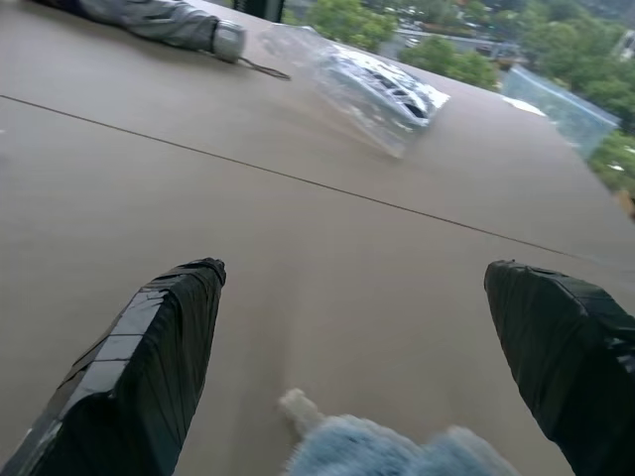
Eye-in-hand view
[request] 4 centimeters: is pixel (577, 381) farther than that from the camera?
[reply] Yes.
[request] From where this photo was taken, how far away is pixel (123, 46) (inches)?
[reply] 15.9 inches, roughly.
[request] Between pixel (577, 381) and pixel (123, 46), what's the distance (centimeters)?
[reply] roughly 47.3 centimeters
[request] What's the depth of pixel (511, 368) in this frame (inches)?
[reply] I'd estimate 3.6 inches.
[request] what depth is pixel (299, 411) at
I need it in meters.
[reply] 0.154 meters, roughly.
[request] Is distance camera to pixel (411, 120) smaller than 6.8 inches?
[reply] No.
